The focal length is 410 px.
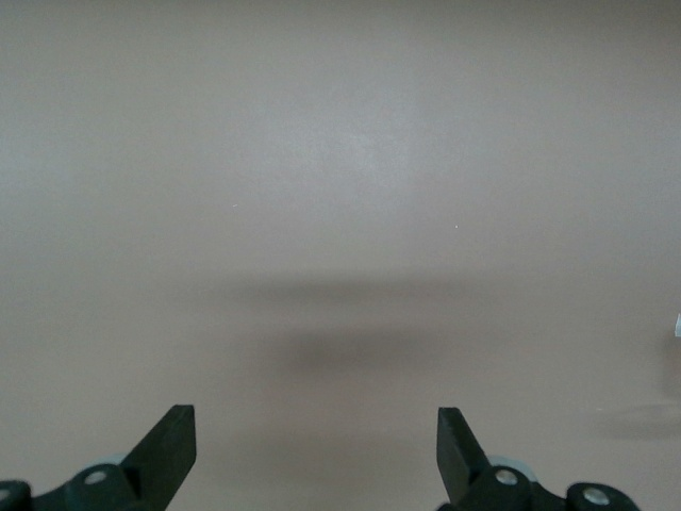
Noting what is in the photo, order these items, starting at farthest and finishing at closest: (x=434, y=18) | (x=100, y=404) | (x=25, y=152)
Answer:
1. (x=100, y=404)
2. (x=25, y=152)
3. (x=434, y=18)

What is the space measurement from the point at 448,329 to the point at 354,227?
6.93 inches

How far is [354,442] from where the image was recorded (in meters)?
0.55

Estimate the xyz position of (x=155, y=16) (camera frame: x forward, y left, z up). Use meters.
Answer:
(0.475, 0.219, 0.283)

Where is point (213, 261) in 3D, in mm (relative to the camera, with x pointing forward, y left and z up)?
(517, 164, -2)

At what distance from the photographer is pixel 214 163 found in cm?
49.9

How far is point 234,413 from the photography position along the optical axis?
54.6 centimetres

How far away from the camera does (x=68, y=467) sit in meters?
0.56

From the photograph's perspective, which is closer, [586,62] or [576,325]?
[586,62]

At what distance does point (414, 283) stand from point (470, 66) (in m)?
0.26

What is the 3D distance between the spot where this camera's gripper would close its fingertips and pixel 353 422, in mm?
410

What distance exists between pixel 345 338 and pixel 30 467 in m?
0.47

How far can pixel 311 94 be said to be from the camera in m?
0.48

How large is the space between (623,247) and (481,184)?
7.62 inches

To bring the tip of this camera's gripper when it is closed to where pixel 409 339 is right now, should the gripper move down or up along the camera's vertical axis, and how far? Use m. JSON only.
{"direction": "down", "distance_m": 0.038}

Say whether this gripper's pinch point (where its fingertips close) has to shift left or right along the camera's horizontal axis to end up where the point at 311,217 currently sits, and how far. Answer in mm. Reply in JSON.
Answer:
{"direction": "left", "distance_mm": 30}

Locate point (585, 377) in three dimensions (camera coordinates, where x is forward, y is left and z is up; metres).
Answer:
(0.529, -0.313, -0.152)

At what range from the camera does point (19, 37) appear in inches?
18.98

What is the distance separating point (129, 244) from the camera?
20.30 inches

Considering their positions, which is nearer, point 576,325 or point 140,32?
point 140,32

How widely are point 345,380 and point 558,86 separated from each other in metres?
0.44

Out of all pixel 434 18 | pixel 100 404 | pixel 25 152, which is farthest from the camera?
pixel 100 404

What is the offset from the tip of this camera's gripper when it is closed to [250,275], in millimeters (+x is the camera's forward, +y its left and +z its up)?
(354, 107, 43)

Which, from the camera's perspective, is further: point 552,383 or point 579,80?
point 552,383

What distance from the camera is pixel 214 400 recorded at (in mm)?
544

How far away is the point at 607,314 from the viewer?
0.52 m

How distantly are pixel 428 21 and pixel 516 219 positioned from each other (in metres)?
0.25
